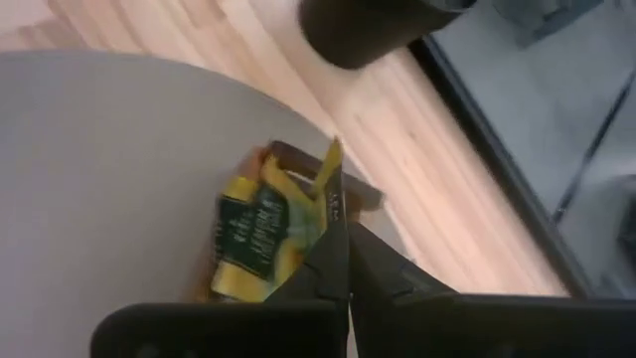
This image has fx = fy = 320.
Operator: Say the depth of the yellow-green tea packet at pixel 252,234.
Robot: 5.5 inches
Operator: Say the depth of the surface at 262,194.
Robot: 5.8 inches
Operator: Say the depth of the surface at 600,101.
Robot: 102.4 inches
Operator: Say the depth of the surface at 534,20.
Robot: 94.0 inches
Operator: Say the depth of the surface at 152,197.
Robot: 7.2 inches
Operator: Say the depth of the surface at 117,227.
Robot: 6.8 inches
